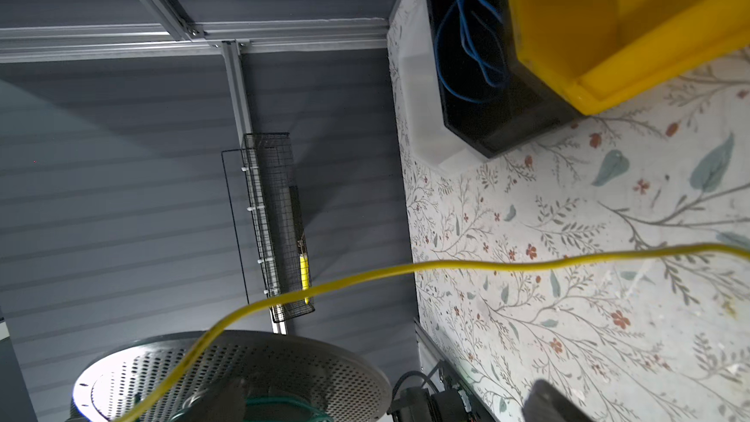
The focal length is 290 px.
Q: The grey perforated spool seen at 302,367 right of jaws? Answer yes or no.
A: no
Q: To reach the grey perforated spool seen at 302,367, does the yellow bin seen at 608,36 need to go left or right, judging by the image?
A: left
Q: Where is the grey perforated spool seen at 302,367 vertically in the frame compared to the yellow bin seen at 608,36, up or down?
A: down
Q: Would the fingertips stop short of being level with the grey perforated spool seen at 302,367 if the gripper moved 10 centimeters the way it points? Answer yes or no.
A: no
